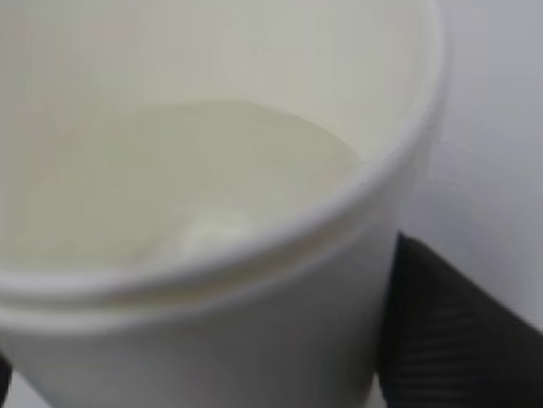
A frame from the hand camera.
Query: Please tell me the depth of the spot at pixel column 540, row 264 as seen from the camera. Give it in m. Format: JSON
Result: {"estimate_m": 0.168}
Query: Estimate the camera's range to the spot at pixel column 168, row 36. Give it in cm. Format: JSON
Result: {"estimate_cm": 11.8}
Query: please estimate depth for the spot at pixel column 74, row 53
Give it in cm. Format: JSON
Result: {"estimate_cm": 11.3}
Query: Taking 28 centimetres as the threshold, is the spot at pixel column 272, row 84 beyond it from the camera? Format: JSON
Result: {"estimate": false}
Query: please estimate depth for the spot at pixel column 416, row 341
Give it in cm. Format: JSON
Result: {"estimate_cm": 10.7}
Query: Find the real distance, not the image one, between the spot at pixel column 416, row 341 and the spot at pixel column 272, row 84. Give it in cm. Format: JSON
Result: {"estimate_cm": 4.9}
